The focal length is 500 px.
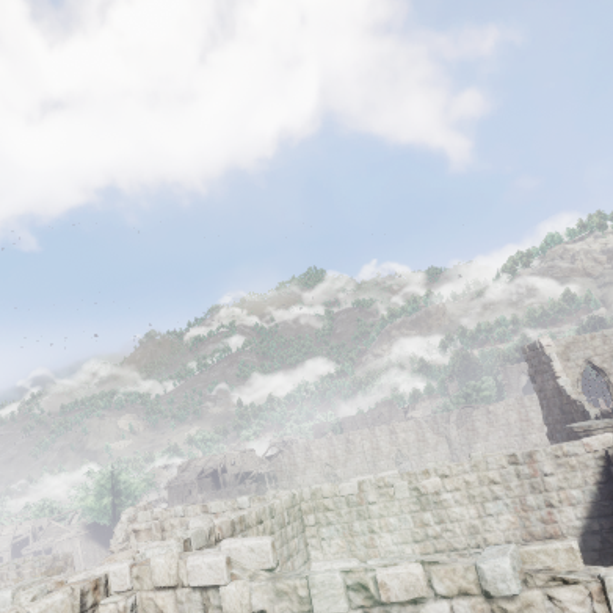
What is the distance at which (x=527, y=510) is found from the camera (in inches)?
543

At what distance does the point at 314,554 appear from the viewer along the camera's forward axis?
1496 centimetres

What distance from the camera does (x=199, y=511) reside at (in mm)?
16620

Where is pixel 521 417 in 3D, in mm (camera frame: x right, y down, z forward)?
(20571, 11227, 48812)

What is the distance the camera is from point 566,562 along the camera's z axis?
5.69 m

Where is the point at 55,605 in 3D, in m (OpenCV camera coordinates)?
(-3.13, 3.77, 5.78)

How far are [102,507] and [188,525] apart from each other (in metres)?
68.2

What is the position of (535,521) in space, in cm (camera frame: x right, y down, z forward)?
(626, 604, 1370)

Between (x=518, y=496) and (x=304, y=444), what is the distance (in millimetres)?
44407

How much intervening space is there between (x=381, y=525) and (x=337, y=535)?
4.66ft

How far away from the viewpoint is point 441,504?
14451 mm

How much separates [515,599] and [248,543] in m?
3.40

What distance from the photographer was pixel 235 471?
7039 cm

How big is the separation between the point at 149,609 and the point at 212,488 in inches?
2717

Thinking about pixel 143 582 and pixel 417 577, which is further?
pixel 143 582

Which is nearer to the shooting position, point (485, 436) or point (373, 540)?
point (373, 540)

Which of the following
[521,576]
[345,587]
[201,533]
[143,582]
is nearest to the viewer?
[521,576]

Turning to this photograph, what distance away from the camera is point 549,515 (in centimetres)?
1363

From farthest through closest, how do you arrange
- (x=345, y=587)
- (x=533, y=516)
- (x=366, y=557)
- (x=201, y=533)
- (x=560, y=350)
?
(x=560, y=350) > (x=366, y=557) > (x=533, y=516) > (x=201, y=533) > (x=345, y=587)

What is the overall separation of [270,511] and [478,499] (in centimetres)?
602

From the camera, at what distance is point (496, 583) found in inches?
212

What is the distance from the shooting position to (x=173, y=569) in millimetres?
6487

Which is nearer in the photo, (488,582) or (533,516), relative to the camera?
(488,582)
